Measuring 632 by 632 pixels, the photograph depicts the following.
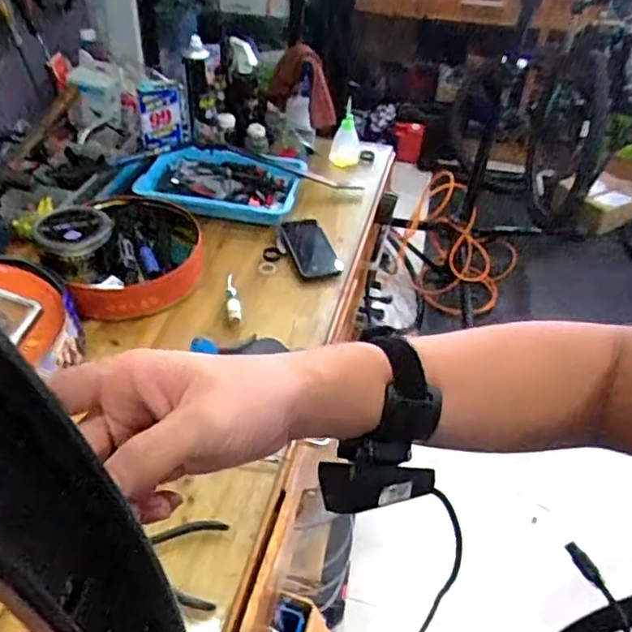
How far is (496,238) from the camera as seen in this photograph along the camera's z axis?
2.580m

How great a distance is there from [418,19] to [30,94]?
72.98 inches

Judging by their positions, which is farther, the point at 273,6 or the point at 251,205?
the point at 273,6

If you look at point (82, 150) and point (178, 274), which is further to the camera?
point (82, 150)

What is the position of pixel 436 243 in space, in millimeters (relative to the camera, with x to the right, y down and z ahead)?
(463, -279, 2413)

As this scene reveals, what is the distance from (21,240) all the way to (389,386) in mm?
982

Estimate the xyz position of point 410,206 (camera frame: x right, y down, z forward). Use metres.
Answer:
(0.362, -0.419, 2.389)

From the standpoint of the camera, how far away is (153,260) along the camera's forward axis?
3.596 feet

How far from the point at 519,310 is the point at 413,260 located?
1.917ft

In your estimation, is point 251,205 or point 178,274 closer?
point 178,274

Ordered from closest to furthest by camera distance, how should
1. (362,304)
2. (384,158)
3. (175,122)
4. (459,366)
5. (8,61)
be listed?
(459,366), (8,61), (175,122), (384,158), (362,304)

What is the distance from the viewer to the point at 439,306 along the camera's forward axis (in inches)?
90.53

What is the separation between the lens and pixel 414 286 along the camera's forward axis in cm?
232.3

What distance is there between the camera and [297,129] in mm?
1489

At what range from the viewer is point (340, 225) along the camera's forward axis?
55.09 inches

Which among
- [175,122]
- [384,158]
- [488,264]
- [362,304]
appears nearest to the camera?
[175,122]

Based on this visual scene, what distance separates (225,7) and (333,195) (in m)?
0.477

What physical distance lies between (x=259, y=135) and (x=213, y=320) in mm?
533

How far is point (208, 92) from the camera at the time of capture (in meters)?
1.299

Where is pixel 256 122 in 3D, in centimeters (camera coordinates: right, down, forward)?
(-13.3, -43.3, 138.4)

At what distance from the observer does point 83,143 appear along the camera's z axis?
128.9 centimetres

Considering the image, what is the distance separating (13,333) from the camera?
87.9 cm

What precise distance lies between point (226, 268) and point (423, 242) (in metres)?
1.431
